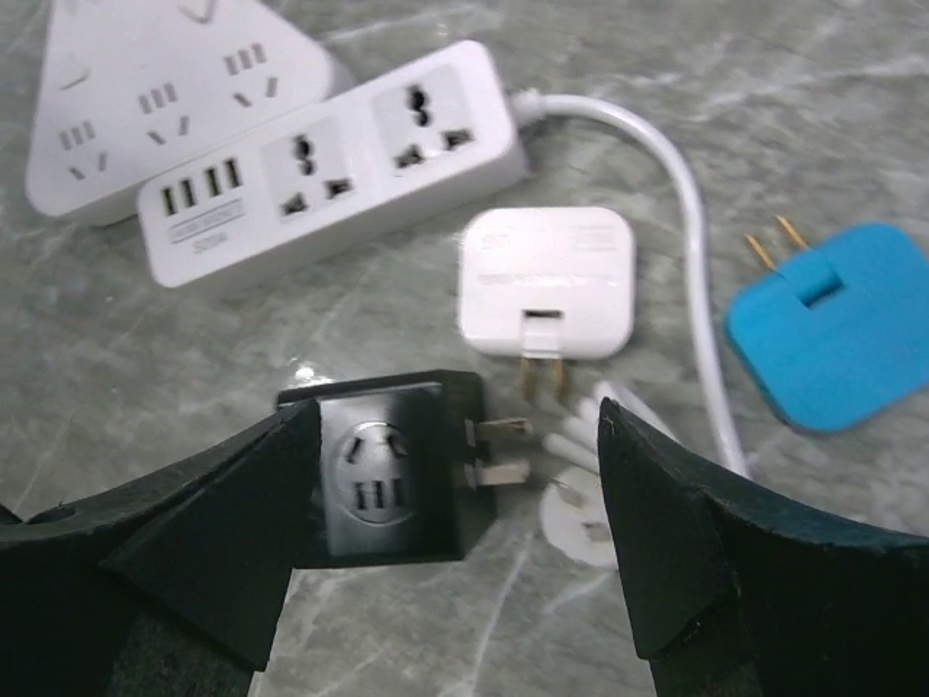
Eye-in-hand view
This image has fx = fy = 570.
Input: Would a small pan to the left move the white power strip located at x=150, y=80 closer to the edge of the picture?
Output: no
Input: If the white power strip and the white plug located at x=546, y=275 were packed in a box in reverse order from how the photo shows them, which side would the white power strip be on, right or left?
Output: right
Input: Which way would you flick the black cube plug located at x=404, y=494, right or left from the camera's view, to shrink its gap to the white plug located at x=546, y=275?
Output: right
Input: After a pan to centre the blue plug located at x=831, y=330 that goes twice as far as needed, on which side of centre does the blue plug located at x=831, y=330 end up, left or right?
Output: left
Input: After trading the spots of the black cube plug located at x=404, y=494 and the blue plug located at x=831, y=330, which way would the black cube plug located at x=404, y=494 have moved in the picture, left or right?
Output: right
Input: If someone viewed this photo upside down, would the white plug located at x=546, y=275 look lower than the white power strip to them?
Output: no
